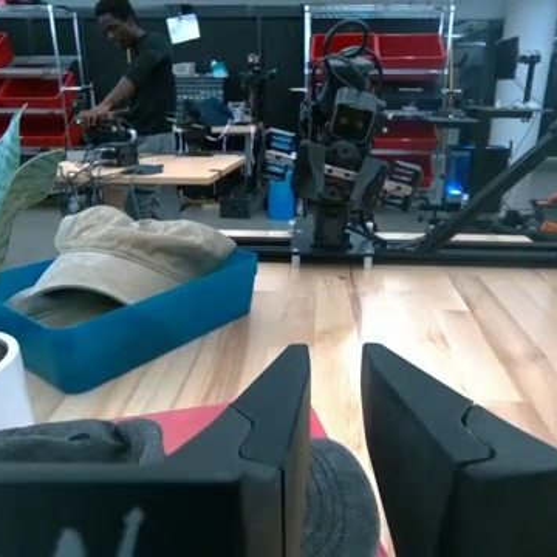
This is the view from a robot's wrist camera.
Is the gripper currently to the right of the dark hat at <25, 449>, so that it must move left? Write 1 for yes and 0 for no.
1
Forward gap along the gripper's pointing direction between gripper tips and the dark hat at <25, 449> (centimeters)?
about 7.5 centimeters
